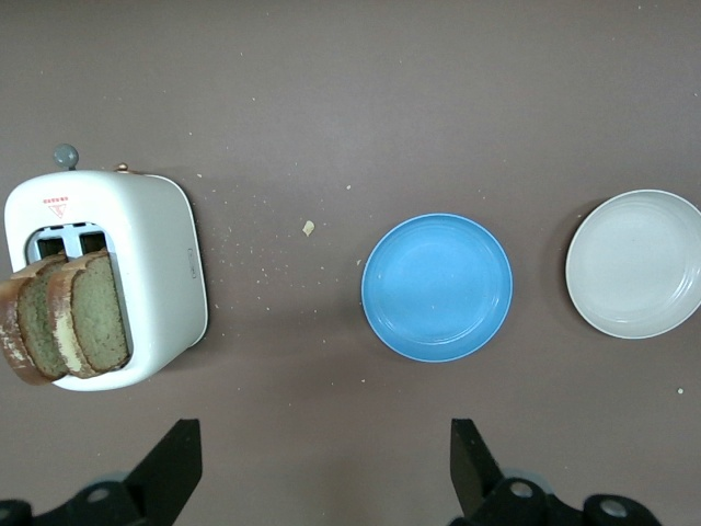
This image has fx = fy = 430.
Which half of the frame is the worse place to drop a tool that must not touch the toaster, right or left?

left

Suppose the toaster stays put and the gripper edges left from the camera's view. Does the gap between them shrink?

yes

